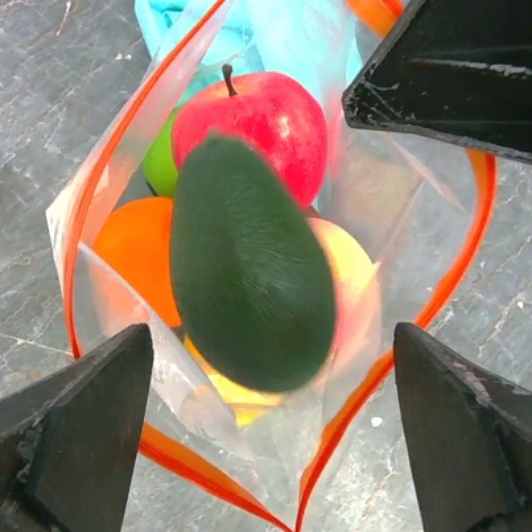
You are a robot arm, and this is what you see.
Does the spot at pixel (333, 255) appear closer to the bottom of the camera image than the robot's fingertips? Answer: no
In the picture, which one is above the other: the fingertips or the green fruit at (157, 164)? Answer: the green fruit at (157, 164)
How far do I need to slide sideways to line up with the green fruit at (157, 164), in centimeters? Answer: left 7.0 cm
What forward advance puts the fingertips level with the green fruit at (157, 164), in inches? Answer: approximately 6.7 in
